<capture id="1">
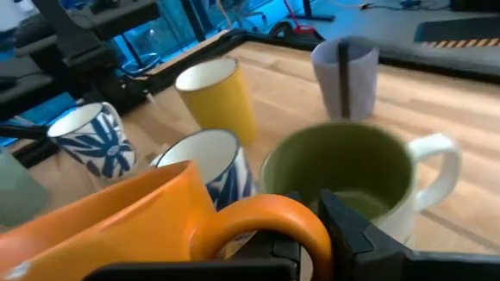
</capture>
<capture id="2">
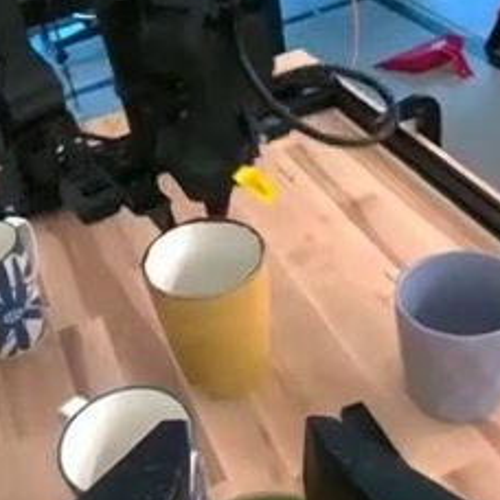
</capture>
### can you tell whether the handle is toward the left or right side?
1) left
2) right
1) left

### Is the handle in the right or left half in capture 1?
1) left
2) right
2) right

